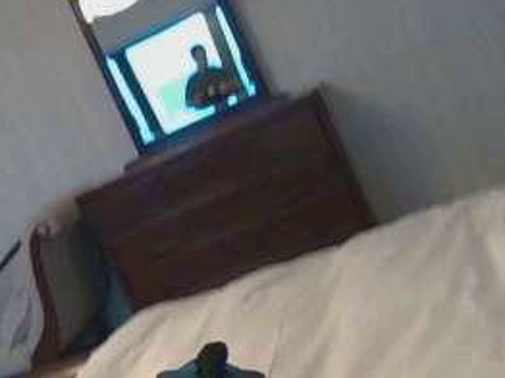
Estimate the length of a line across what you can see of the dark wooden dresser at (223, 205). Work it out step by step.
Real size ≈ 110.9 cm
Endpoints: (109, 255), (344, 153)
Size in pixels = sqrt((344 - 109)^2 + (255 - 153)^2) = 256 px
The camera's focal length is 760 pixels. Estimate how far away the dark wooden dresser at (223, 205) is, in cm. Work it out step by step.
Depth = focal length * real size / size in pixels = 760 * 110.9 / 256 = 329.2 cm
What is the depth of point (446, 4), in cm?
333.2
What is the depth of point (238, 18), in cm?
351.0
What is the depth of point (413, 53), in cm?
340.5
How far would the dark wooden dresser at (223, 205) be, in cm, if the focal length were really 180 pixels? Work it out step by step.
Depth = focal length * real size / size in pixels = 180 * 110.9 / 256 = 78.0 cm
